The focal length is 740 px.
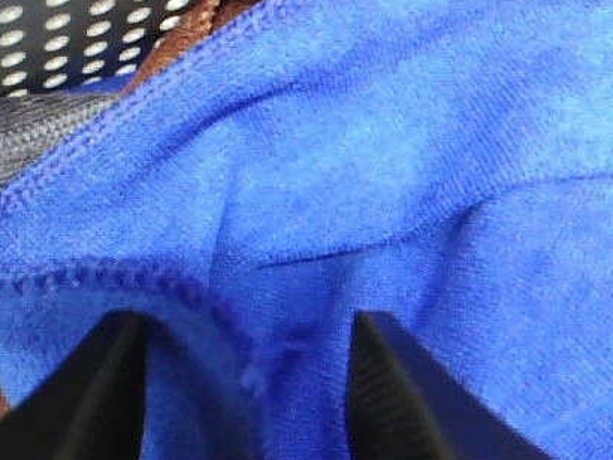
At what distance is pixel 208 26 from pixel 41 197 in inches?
2.25

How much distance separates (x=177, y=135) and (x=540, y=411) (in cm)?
9.2

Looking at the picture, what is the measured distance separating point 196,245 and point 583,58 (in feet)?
0.310

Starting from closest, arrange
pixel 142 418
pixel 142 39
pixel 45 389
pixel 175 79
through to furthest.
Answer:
pixel 45 389 < pixel 142 418 < pixel 175 79 < pixel 142 39

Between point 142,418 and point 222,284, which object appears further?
point 222,284

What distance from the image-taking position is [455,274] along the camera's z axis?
16.0 cm

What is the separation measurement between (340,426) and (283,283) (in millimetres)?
33

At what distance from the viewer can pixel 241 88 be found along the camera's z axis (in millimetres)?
156

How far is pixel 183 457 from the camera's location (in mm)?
123

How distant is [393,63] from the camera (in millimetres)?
168

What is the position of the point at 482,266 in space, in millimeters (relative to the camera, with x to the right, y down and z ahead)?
(36, 7, 157)

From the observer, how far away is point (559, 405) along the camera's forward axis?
0.514ft

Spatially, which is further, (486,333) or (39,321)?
(486,333)

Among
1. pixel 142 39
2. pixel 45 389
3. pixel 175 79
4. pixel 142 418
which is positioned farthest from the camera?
pixel 142 39

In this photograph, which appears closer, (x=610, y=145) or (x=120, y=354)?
(x=120, y=354)

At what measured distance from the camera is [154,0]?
0.160m

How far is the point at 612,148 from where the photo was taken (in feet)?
0.533

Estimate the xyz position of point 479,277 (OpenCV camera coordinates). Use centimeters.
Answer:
(3.5, 0.9, 15.7)

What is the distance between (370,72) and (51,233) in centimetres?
7.8

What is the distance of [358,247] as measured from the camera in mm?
170

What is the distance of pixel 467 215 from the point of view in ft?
0.538

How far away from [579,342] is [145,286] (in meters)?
0.090

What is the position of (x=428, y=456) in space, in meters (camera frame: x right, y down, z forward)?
(0.013, 0.024, 0.083)
